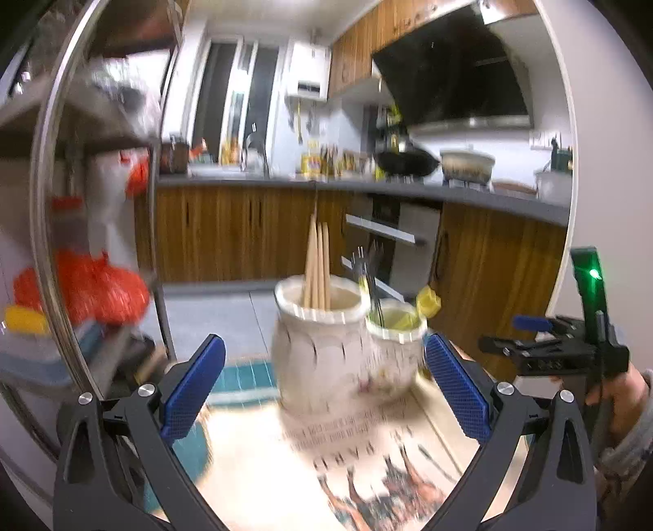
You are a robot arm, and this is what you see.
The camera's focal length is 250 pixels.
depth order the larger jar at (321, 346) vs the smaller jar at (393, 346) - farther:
The smaller jar.
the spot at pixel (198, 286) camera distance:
1526 mm.
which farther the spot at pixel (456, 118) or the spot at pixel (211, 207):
The spot at pixel (211, 207).
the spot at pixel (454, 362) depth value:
84 mm.
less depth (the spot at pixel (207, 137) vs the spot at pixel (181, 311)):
The spot at pixel (181, 311).
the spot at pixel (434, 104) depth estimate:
1096 mm.
